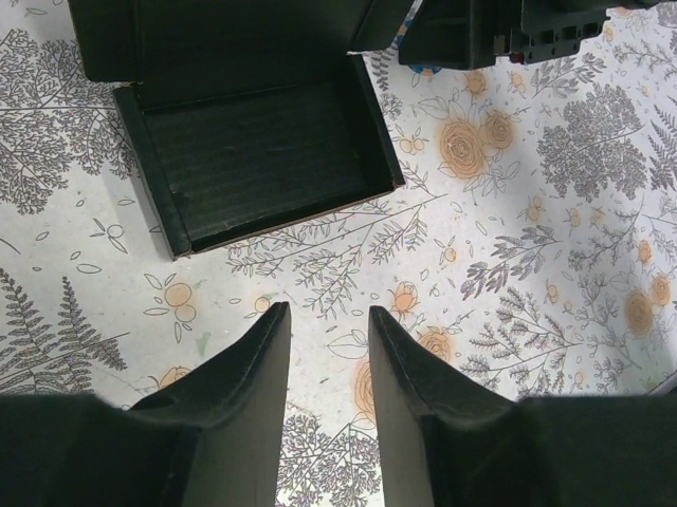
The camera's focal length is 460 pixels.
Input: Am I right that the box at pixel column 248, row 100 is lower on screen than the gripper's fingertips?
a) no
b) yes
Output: a
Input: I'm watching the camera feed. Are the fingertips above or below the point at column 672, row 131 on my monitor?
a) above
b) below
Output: b
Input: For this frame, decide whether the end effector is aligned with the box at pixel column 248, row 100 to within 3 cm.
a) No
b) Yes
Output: a
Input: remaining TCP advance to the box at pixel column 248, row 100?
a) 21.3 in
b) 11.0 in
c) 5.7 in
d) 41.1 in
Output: c
